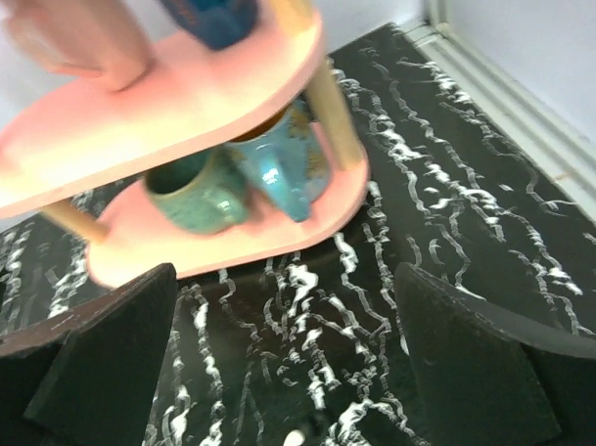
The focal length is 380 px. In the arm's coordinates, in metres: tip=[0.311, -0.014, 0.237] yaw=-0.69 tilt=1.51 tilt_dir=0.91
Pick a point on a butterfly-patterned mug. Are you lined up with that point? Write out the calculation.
Butterfly-patterned mug: at (279, 156)
Going straight down, the gripper lands at: (394, 393)
Gap right in the image ≈ -0.046 m
Gap up in the image ≈ 0.172 m
Image right, in the arm's axes = (cos(yaw), sin(yaw)) = (cos(-0.69), sin(-0.69)) = (0.771, -0.637)
Image up, in the arm's axes = (-sin(yaw), cos(yaw)) = (0.637, 0.771)
Move = gap right × image right + gap up × image up = -0.046 × (0.771, -0.637) + 0.172 × (0.637, 0.771) = (0.074, 0.162) m
Target = tip + move = (0.311, -0.014) + (0.074, 0.162) = (0.385, 0.148) m
Length of the move = √(0.074² + 0.162²) = 0.178 m
Lined up (within 0.02 m)? 0.178 ≥ 0.02, so no
